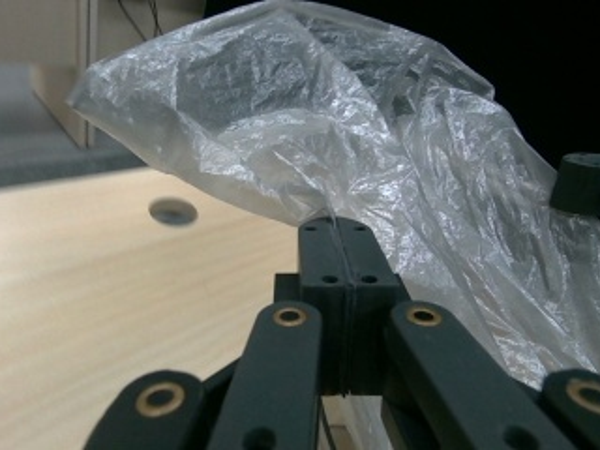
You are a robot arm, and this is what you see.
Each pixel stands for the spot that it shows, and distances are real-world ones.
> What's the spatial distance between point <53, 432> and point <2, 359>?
0.063m
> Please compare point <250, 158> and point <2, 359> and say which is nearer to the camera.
point <250, 158>
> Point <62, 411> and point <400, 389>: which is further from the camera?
point <62, 411>
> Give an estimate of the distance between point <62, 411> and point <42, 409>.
0.011m
